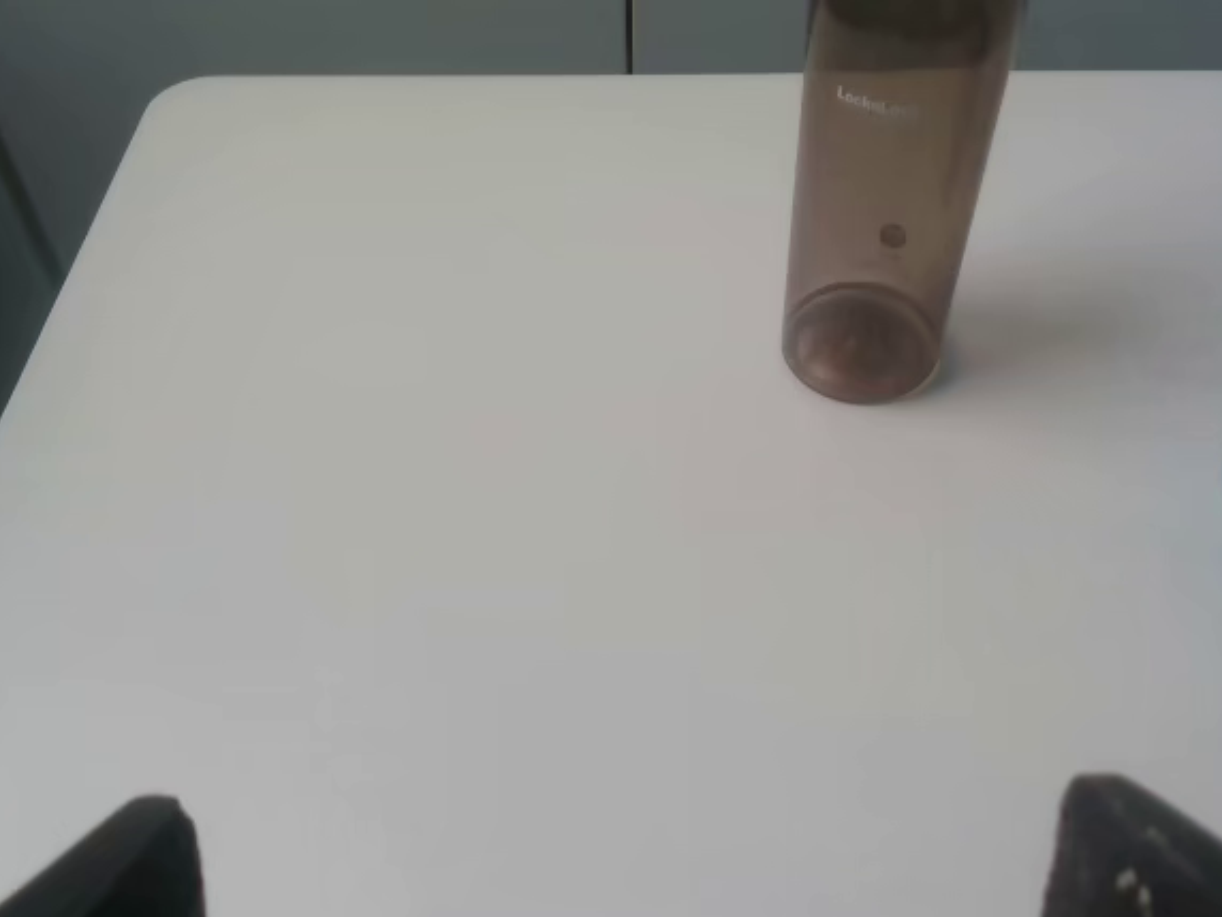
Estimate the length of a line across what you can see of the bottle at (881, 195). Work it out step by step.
Real size ≈ 5.9 cm
Edges: (798, 186), (975, 205)
Apparent size = √((975 − 798)² + (205 − 186)²) = 178 px
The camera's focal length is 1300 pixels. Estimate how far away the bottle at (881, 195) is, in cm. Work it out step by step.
Distance from the camera = focal length × real size / apparent size = 1300 × 5.9 / 178 = 43.1 cm
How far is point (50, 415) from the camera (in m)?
0.50
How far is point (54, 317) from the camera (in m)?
0.54
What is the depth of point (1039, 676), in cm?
42.1
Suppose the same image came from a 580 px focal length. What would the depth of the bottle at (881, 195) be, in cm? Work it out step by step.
Distance from the camera = focal length × real size / apparent size = 580 × 5.9 / 178 = 19.2 cm
